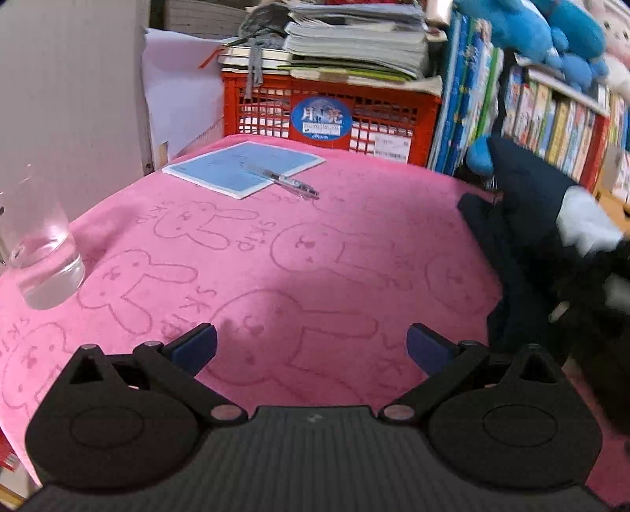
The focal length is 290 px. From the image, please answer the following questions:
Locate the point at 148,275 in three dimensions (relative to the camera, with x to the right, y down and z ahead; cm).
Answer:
(-12.7, 1.4, 20.0)

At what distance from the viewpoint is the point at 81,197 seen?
0.258m

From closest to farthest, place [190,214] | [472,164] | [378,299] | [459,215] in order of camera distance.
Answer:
[378,299] < [190,214] < [459,215] < [472,164]

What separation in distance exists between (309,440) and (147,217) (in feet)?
0.936

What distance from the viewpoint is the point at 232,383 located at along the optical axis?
0.463 feet

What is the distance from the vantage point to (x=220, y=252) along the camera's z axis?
0.230 metres

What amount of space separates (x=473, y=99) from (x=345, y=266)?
0.367m

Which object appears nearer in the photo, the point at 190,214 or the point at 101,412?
the point at 101,412

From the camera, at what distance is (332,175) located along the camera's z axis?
380 mm

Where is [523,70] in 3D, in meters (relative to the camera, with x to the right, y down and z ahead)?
(0.354, -0.315, 0.327)

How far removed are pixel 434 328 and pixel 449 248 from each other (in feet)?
0.364

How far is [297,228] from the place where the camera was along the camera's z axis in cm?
26.7

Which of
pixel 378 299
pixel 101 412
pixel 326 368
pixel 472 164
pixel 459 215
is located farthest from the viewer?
pixel 472 164

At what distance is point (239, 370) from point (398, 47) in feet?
1.292

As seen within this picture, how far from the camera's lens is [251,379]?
0.145 meters

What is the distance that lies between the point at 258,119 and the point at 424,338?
18.69 inches

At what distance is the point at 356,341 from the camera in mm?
171

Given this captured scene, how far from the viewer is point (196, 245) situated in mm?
235

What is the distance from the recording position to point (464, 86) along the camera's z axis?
36.3 centimetres

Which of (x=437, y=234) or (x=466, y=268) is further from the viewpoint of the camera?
(x=437, y=234)

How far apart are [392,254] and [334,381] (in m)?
0.132

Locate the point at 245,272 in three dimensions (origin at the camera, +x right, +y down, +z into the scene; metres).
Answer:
(-0.051, 0.012, 0.214)
